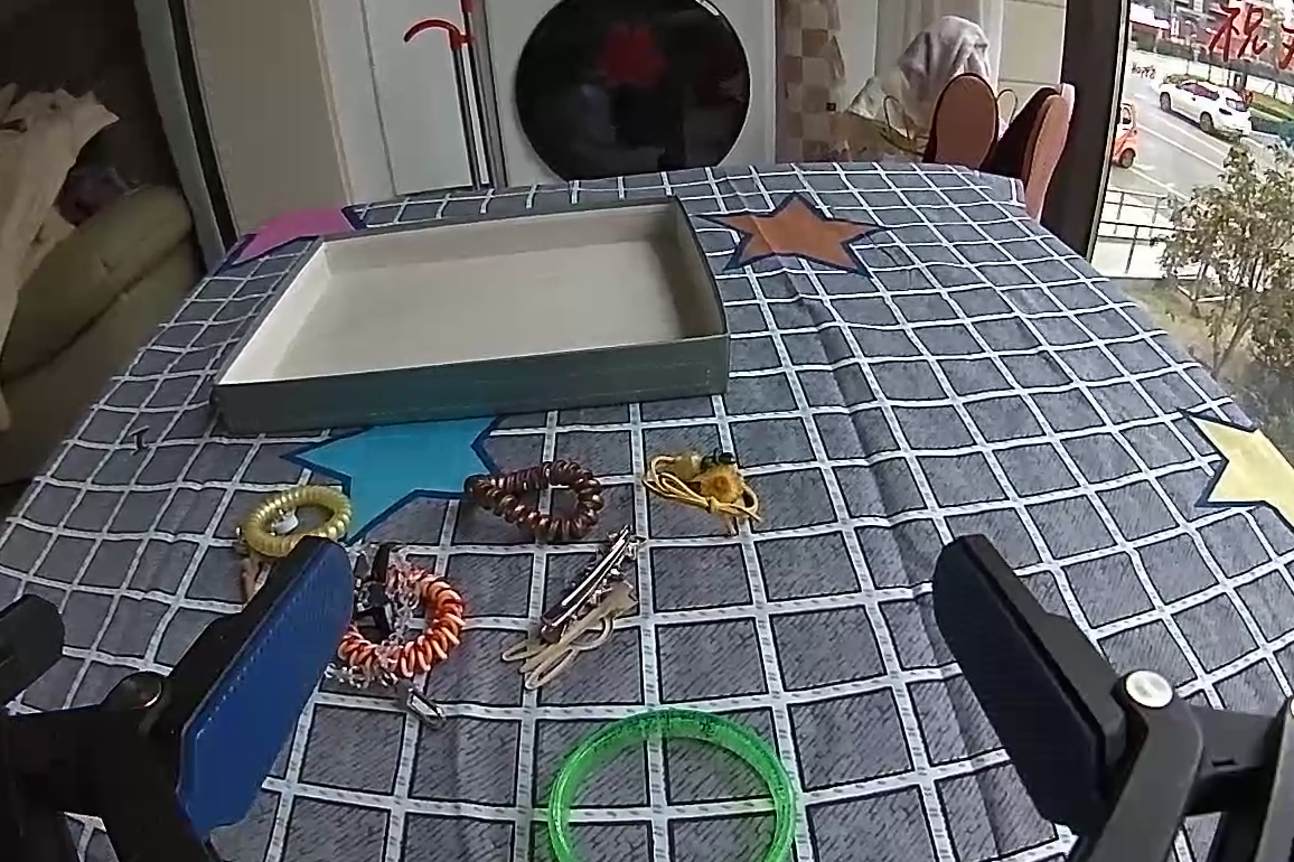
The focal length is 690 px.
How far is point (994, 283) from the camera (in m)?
0.452
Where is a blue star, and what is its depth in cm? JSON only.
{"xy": [419, 459], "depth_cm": 33.7}
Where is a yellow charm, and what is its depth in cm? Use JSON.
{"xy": [692, 479], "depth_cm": 31.2}
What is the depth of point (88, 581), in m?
0.259
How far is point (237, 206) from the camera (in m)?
1.162
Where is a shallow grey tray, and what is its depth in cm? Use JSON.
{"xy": [543, 307], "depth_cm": 45.4}
